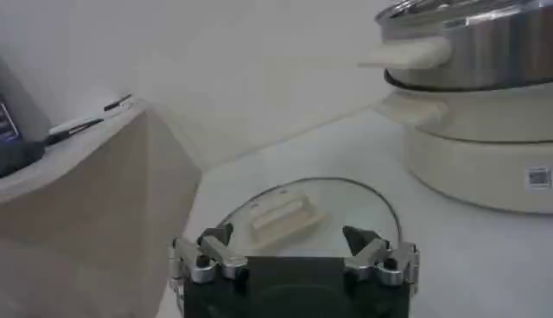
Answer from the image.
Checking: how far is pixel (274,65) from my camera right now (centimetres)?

62.1 cm

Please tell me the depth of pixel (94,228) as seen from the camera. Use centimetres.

73.8 cm

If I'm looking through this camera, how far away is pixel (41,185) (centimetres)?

34.0 cm

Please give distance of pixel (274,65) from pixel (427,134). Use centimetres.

38.2 cm

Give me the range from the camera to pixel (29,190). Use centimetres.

33.8 cm

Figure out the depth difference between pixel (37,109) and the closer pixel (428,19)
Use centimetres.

35.5 cm

